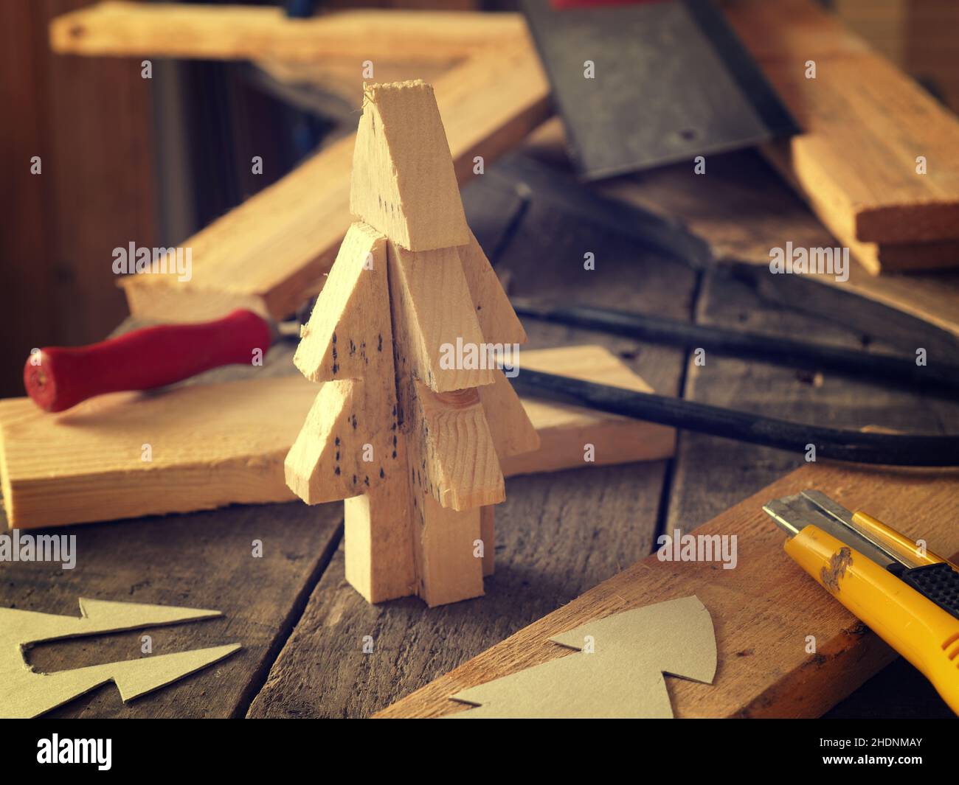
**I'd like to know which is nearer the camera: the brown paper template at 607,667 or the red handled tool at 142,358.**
the brown paper template

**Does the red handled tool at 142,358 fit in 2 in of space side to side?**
yes

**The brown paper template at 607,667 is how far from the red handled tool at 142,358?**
9.8 in

